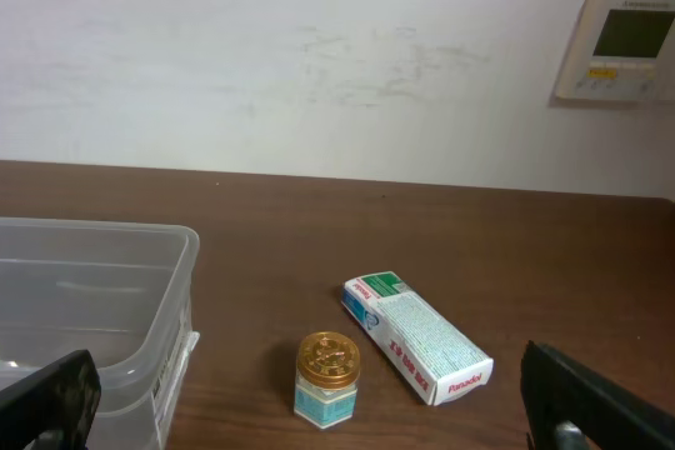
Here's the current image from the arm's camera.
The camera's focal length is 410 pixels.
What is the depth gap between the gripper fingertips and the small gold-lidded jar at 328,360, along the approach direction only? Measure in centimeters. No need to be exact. 12 cm
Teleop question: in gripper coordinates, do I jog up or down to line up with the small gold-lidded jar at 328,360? Down
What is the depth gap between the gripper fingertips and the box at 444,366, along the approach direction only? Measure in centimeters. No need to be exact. 14 cm
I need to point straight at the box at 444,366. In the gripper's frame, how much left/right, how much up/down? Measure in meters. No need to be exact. Right 0.10 m / down 0.13 m
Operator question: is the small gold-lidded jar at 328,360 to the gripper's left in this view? No
